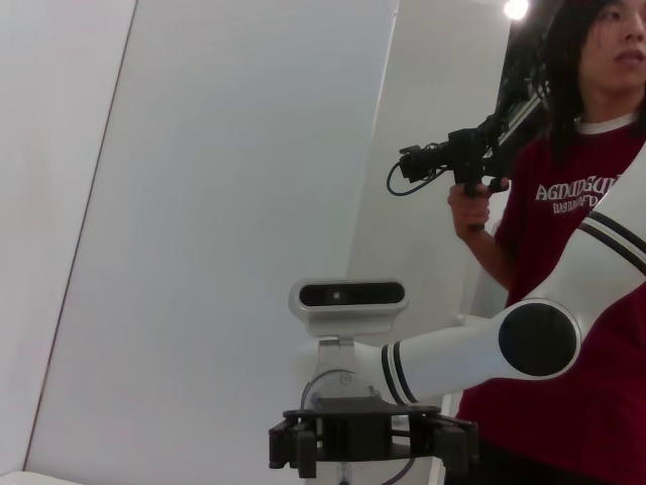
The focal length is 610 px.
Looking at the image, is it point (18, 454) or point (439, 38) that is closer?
point (18, 454)

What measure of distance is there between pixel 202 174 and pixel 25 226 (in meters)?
0.245

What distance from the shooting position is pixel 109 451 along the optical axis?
857 mm

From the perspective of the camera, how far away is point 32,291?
815 millimetres

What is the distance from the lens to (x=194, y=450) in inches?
33.73

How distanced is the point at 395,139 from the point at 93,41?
1229 millimetres

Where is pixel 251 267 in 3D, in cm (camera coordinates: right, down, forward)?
(-9.2, 3.2, 87.8)

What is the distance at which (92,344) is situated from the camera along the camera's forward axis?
0.866 metres

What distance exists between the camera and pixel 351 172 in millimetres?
900

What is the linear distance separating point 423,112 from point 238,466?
4.620ft

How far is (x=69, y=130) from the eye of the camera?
32.92 inches

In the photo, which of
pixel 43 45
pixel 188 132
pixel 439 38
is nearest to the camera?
pixel 43 45

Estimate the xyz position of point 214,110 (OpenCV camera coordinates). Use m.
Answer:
(-0.150, -0.199, 0.911)

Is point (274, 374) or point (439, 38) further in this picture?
point (439, 38)

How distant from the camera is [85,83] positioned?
0.860m

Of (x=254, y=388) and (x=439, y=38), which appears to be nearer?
(x=254, y=388)

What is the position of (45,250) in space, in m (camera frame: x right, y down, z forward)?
(-0.360, 0.007, 0.827)

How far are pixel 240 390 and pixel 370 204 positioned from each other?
1146mm

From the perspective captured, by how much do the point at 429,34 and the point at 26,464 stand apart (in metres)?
1.690

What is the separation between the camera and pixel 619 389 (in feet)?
3.039

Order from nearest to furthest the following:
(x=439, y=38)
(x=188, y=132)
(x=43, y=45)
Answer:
(x=43, y=45)
(x=188, y=132)
(x=439, y=38)

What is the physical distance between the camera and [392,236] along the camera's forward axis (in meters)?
1.914

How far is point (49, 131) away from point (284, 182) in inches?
12.40
